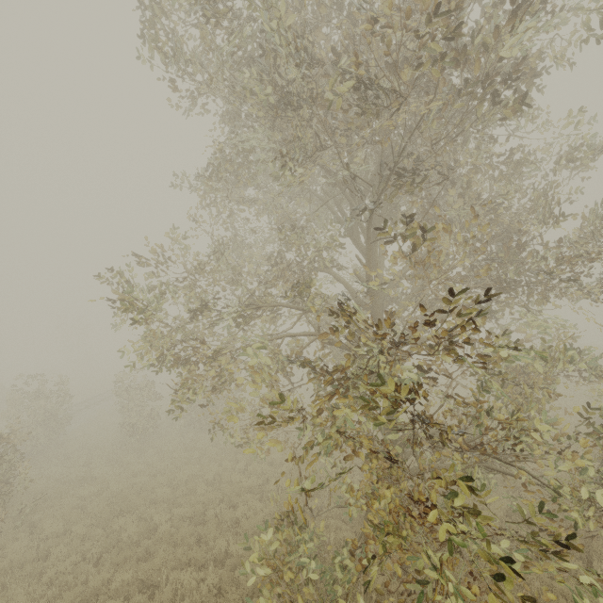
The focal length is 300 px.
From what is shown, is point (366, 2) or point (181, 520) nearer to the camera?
point (366, 2)

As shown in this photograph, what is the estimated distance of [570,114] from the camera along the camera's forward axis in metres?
5.61

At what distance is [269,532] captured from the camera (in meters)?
4.62

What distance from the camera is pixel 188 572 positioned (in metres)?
7.50

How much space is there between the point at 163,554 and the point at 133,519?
2238 millimetres

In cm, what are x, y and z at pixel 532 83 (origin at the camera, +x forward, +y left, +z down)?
(538, -413, -389)

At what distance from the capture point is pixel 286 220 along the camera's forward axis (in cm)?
1097

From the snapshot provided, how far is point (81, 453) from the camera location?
15.9 meters

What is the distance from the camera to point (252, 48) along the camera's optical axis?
5875mm

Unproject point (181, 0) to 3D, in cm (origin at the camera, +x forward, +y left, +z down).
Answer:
(403, 160, -402)

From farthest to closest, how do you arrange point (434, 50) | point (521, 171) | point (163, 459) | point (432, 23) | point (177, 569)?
point (163, 459)
point (177, 569)
point (521, 171)
point (434, 50)
point (432, 23)

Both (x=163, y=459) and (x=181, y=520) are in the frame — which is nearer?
(x=181, y=520)

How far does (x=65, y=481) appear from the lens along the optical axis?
13.6m

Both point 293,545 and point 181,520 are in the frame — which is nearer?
point 293,545

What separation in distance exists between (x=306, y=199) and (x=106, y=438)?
19074mm

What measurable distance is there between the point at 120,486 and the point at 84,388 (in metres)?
28.4

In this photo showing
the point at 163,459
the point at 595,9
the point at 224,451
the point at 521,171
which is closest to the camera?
the point at 595,9

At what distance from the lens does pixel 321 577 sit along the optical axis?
17.4 feet

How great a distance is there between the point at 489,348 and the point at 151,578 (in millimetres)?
10139

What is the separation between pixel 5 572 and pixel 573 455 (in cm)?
1393

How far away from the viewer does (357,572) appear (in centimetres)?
499

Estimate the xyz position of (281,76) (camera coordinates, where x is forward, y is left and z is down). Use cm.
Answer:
(482, 32, -360)
